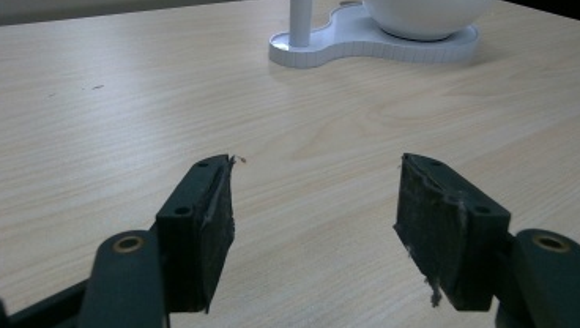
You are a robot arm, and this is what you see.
Tell me the distance from the viewpoint to the point at (325, 144). A rough figure will do. Don't use digits.

twenty-two centimetres

Out of the point at (568, 169) and the post @ (301, 5), which is closer in?

the point at (568, 169)

What's the distance from my viewpoint to the point at (484, 273)? A rough figure will do. Don't use digits.

seven centimetres

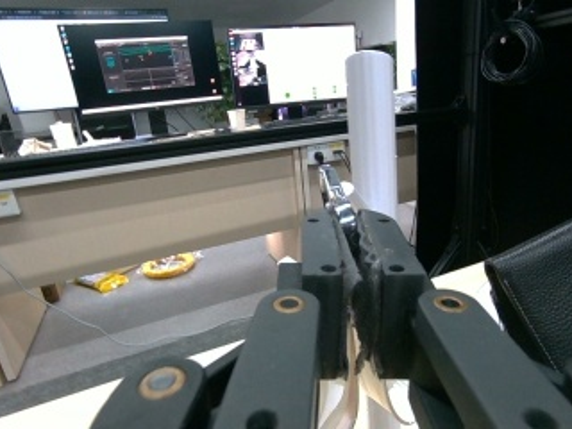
Tell me the distance from the viewpoint to the upright white post @ (372, 126). A rough figure will do. Don't use digits.

seventeen centimetres

Out of the point at (269, 133) and the point at (249, 45), which is closer in?

the point at (269, 133)

What's the distance from my viewpoint to the point at (310, 156)? A rough figure will do. Don't use digits.

one hundred sixty-seven centimetres

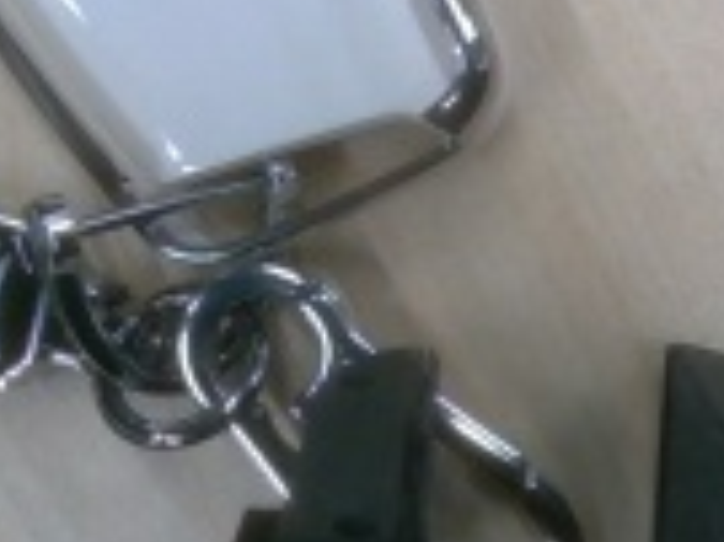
Tell me the distance from the viewpoint to the point at (560, 308). A rough figure will do. Don't use digits.

eleven centimetres

What's the distance from my viewpoint to the point at (673, 415)? A rough figure will do. Don't use digits.

eleven centimetres

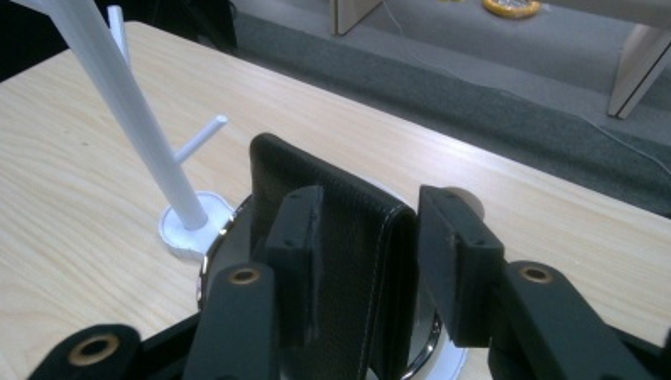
Tell me the distance from the viewpoint to the point at (205, 173). A rough figure will do. Don't use digits.

thirty-six centimetres

What's the distance from my viewpoint to the black wallet @ (350, 242)? A rough figure will do. Don't use digits.

twelve centimetres

